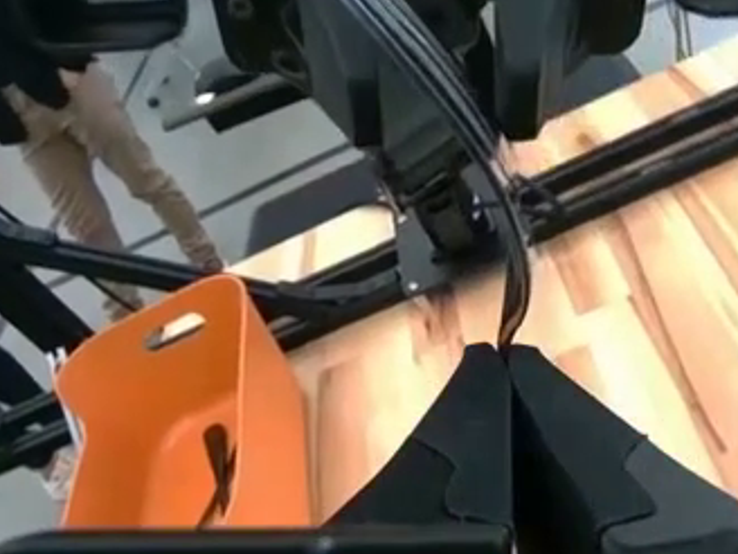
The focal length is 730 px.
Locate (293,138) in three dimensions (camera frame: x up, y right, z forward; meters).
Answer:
(0.600, -0.314, 3.184)

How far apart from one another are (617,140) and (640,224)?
0.106 m

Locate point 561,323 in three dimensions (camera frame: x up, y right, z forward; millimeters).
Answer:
(-36, 153, 565)

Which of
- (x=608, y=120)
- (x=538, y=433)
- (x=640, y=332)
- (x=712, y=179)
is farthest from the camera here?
(x=608, y=120)

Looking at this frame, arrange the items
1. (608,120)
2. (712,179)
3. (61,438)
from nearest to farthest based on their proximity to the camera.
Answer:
(712,179), (608,120), (61,438)

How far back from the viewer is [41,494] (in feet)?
7.252

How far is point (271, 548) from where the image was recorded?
36mm

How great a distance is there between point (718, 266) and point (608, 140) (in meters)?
0.212

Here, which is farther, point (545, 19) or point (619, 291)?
point (619, 291)

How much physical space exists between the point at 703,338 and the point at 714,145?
0.654 ft

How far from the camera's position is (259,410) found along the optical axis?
20.54 inches

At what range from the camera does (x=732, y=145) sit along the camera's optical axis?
23.32 inches

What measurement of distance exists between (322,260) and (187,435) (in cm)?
22.6

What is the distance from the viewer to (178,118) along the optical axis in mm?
1156

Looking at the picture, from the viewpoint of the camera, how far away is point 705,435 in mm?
441

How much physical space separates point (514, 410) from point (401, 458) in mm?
18

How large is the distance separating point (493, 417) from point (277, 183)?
9.528ft

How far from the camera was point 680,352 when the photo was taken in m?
0.491

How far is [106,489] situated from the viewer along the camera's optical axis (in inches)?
24.16

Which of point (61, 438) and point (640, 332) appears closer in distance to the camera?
point (640, 332)

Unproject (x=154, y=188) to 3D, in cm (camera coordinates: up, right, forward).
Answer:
(27.4, -64.6, 229.5)

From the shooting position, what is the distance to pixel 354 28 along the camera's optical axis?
0.345 feet

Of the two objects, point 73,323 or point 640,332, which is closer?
point 640,332
